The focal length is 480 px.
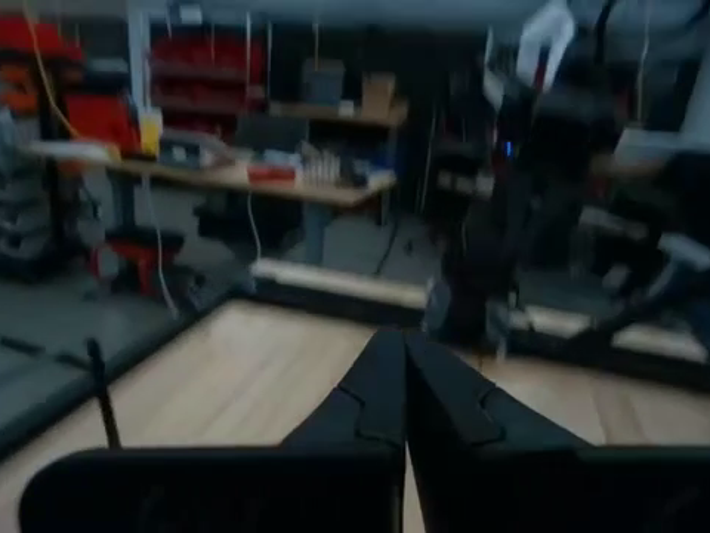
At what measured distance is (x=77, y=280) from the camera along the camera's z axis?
3202 mm

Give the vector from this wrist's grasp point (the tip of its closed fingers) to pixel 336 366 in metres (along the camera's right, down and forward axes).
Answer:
(-0.035, 0.111, 0.519)

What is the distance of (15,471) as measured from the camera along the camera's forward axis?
407mm

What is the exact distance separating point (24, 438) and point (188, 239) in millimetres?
3071

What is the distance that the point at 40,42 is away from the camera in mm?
2852

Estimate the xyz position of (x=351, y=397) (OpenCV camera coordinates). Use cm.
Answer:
(-0.1, 2.0, 7.1)

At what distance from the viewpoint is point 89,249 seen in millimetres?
3430

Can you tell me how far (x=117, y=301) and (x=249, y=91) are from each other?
2896mm

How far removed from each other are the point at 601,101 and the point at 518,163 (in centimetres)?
7.4

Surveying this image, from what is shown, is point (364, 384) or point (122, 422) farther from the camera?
point (122, 422)

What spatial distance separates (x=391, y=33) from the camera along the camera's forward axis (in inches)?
187.39

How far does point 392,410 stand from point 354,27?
5305 millimetres

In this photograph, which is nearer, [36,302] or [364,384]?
[364,384]

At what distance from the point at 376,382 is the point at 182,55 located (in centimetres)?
562.2

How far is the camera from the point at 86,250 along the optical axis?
348.5 cm

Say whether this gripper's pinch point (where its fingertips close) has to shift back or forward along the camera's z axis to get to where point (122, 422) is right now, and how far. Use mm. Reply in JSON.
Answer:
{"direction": "forward", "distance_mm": 370}

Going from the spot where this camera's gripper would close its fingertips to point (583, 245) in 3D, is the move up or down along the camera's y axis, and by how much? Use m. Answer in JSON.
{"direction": "up", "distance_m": 0.038}

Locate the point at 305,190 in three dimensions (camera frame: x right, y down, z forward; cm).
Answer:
(-24.0, -36.9, 232.7)

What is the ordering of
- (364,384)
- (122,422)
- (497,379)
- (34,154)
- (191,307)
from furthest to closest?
(34,154) > (191,307) > (497,379) > (122,422) > (364,384)

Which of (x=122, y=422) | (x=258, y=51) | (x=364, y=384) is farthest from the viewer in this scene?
(x=258, y=51)

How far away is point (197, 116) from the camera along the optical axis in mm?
5072

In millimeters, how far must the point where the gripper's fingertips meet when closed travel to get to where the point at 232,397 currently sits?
473

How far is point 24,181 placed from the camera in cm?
303.4

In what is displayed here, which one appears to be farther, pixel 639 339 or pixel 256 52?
pixel 256 52

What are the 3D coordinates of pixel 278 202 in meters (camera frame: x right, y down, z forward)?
(-0.464, -0.392, 2.926)

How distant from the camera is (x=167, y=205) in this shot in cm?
354.3

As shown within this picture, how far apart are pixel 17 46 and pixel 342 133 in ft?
9.502
